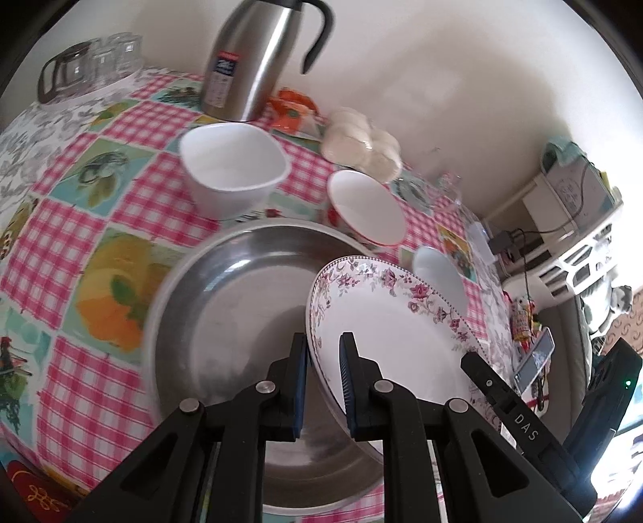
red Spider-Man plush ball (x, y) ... Not found.
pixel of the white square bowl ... (233, 163)
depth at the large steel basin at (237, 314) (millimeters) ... 179
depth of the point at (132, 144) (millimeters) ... 222
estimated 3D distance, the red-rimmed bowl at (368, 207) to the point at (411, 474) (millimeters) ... 315
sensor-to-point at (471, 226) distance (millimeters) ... 553
